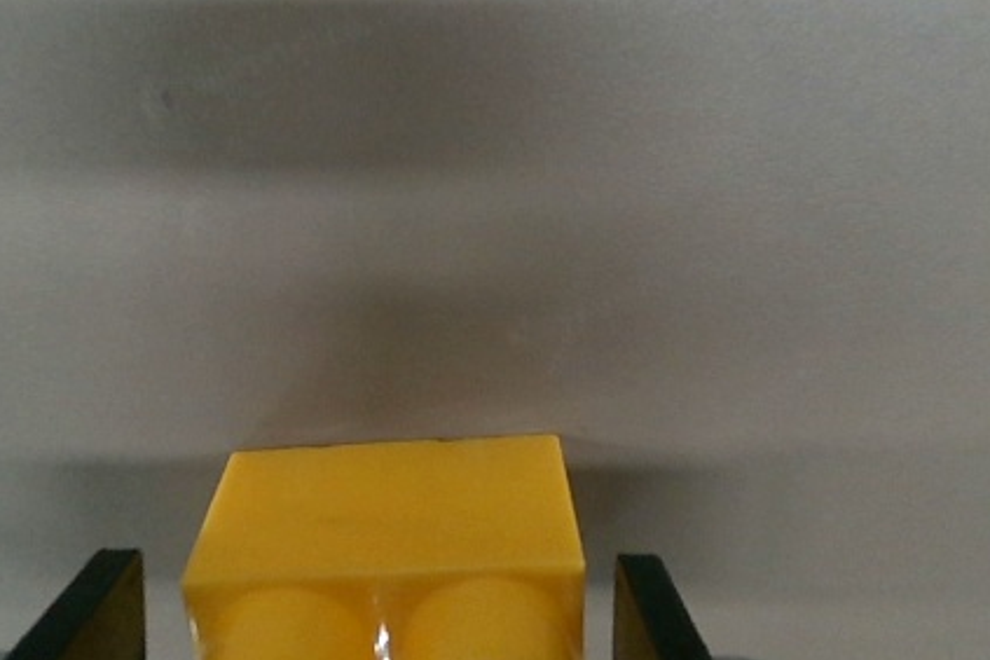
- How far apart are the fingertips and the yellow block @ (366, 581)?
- ~2.9 cm.
